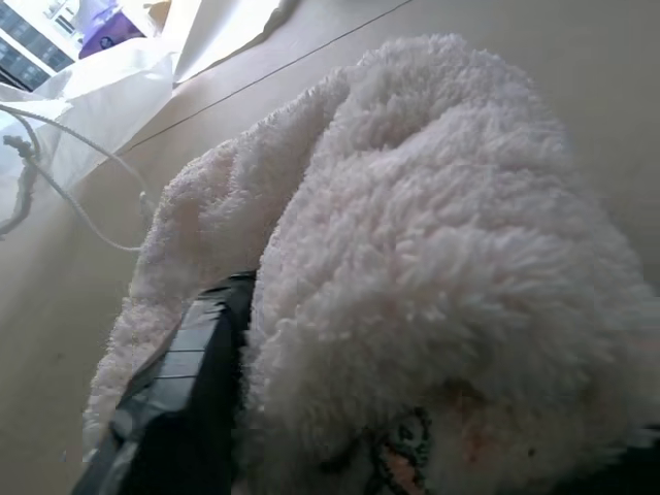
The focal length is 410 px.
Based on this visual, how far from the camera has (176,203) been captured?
117mm

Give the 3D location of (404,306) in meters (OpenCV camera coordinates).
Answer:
(0.011, 0.008, 0.055)

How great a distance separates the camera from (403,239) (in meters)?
0.056

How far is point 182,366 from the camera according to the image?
6.1cm

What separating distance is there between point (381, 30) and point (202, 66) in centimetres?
27.8

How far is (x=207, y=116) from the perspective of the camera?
36.3 centimetres

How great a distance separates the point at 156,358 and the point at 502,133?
6.5 centimetres

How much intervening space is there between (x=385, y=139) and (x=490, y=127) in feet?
0.059

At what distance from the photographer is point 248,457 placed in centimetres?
6.4

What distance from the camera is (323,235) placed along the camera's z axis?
0.063 m

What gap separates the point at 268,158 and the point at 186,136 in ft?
0.968

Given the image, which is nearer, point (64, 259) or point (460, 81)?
point (460, 81)

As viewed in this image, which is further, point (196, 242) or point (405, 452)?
point (196, 242)

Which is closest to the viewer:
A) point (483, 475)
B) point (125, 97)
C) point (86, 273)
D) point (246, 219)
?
point (483, 475)

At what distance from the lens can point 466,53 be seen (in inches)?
3.26

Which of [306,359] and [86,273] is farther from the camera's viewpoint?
[86,273]

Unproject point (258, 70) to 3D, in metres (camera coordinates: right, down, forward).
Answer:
(-0.055, -0.149, 0.344)

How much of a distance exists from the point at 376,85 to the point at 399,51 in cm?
1.1

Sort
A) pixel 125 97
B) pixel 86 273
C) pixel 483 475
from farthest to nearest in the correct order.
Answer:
pixel 125 97 → pixel 86 273 → pixel 483 475

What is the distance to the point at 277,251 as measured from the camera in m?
0.072

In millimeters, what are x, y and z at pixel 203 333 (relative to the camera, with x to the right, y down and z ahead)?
(-19, 14, 66)

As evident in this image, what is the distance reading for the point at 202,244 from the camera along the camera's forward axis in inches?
4.47

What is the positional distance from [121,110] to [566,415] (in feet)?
1.666
